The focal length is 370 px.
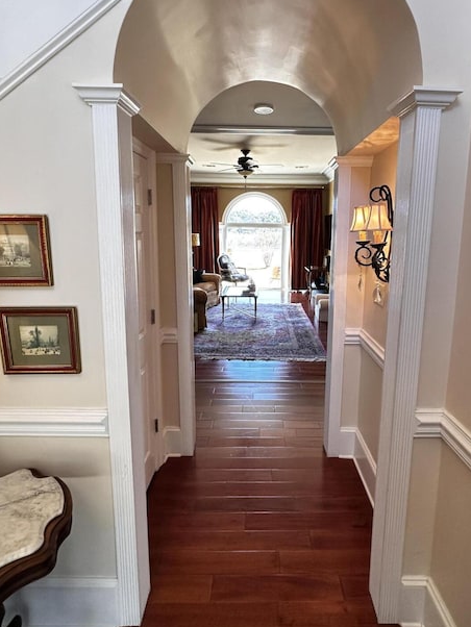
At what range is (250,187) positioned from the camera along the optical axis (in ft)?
29.7

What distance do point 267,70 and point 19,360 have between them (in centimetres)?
222

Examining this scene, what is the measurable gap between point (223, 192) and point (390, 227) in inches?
309

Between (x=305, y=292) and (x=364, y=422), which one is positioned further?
(x=305, y=292)

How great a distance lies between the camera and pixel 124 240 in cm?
141

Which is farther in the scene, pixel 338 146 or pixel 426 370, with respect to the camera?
pixel 338 146

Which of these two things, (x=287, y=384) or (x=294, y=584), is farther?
(x=287, y=384)

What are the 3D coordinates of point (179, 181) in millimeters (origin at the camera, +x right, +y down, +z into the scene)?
(-362, -892, 2421)

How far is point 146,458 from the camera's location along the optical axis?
2519 millimetres

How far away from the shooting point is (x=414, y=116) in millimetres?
1229

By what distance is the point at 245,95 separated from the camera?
10.6 feet

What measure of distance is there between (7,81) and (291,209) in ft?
27.3

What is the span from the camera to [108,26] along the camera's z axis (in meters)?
1.21

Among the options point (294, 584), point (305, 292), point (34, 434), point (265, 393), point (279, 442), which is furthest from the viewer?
point (305, 292)

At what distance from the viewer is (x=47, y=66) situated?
1255mm

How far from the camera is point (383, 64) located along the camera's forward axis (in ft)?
4.71

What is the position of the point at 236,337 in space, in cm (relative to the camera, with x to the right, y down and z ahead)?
(4, 34, 570)

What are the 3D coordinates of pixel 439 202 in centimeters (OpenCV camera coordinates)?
(77, -42, 129)

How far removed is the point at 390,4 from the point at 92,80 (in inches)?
43.4

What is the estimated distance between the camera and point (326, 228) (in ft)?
29.0

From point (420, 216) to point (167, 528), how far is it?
2139 mm

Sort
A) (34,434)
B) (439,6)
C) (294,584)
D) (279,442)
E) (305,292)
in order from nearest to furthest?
(439,6), (34,434), (294,584), (279,442), (305,292)

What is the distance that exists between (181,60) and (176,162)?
0.67 metres
